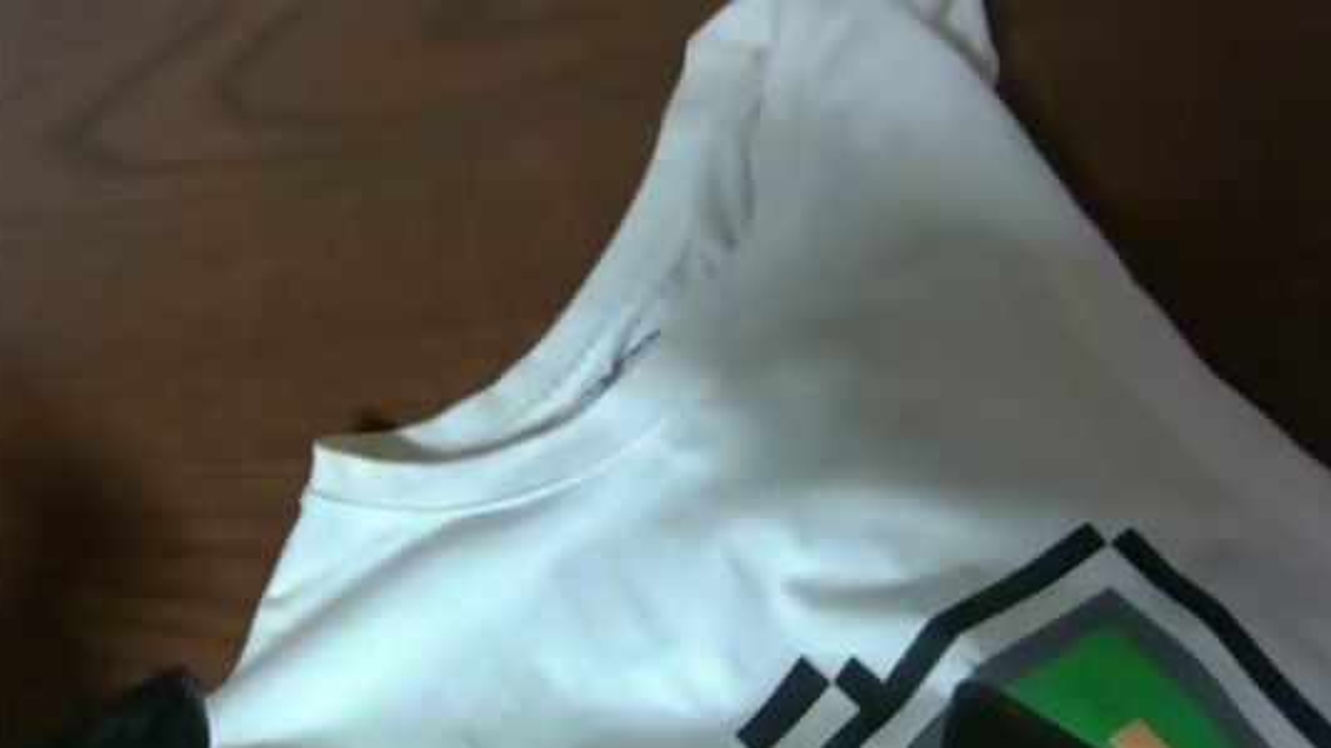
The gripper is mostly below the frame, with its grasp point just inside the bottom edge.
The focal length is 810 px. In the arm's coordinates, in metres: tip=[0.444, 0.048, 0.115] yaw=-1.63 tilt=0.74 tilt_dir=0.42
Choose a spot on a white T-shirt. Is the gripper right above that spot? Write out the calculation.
White T-shirt: at (861, 469)
Going straight down, the gripper lands at: (759, 678)
Gap right in the image ≈ 0.028 m
Gap up in the image ≈ 0.052 m
Image right, in the arm's axes = (cos(yaw), sin(yaw)) = (cos(-1.63), sin(-1.63)) = (-0.059, -0.998)
Image up, in the arm's axes = (-sin(yaw), cos(yaw)) = (0.998, -0.059)
Move = gap right · image right + gap up · image up = 0.028 · (-0.059, -0.998) + 0.052 · (0.998, -0.059) = (0.050, -0.031) m
Goal = tip + move = (0.444, 0.048) + (0.050, -0.031) = (0.494, 0.017) m
Distance to move = √(0.050² + (-0.031)²) = 0.059 m
Lined up (within 0.02 m)? 0.059 ≥ 0.02, so no
